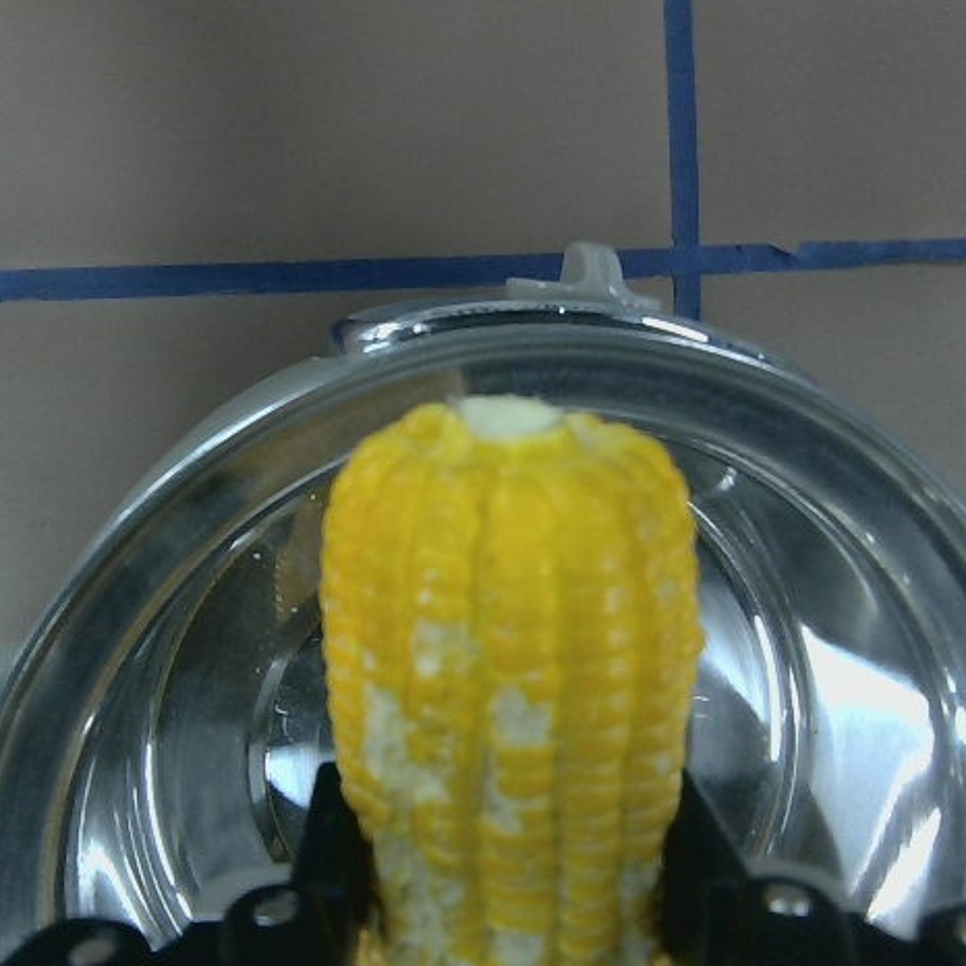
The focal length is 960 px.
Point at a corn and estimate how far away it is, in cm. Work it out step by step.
Position in the image: (513, 639)
Edges: (328, 684), (692, 677)
Apparent size = sqrt((692 - 328)^2 + (684 - 677)^2) = 364 px
Real size ≈ 5.4 cm
Distance = focal length * real size / apparent size = 960 * 5.4 / 364 = 14.2 cm
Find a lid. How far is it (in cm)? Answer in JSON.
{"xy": [882, 732], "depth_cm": 24.2}
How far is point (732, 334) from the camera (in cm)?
33.3
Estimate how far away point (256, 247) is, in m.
0.308
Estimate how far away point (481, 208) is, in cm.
31.7
